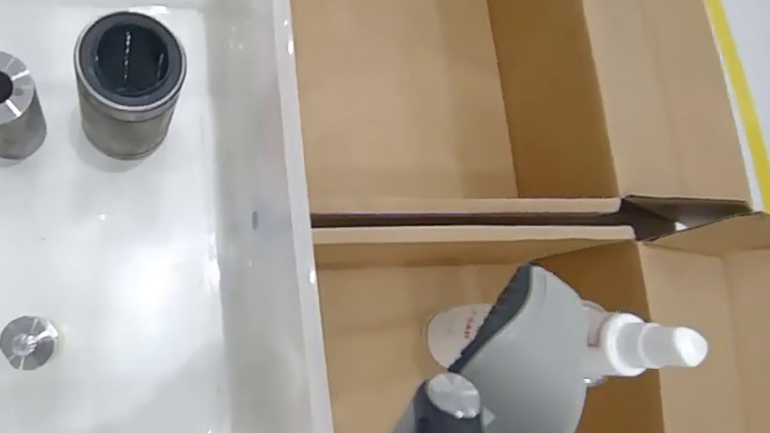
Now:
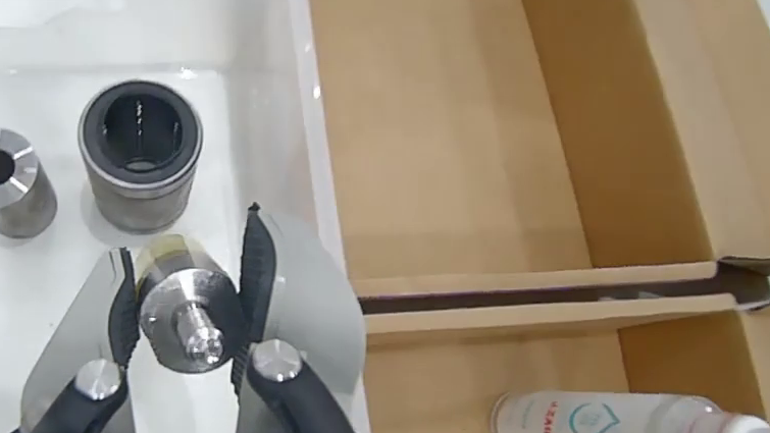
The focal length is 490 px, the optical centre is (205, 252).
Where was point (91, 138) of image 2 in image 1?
[86, 63]
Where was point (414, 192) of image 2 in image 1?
[371, 131]
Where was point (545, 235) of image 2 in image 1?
[480, 175]
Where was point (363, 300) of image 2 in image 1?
[317, 215]
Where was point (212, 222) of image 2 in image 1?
[188, 149]
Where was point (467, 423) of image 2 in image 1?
[405, 332]
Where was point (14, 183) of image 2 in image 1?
[9, 105]
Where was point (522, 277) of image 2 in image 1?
[455, 203]
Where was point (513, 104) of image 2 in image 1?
[463, 56]
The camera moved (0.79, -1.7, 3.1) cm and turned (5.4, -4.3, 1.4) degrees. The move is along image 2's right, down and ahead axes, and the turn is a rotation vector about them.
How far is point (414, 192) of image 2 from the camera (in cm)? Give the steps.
Same point in image 1: (371, 131)
Lens distortion: small
Corrected for the turn = (371, 131) rotated by (-5.4, 4.3, -1.4) degrees = (407, 172)
Disparity in y = 172 - 192 = -20 px
Pixels from centre = 172 - 252 = -80 px
Depth = (focal length · move down - pixels from centre · move ahead) / disparity = (490 · (-1.7) - (-80) · 3.1) / (-20) = (-833 - (-248)) / (-20) = -585 / (-20) = 29.2 cm
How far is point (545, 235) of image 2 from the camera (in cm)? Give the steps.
Same point in image 1: (480, 175)
Lens distortion: too large to triangulate
Depth by eye ≈ 28.5 cm
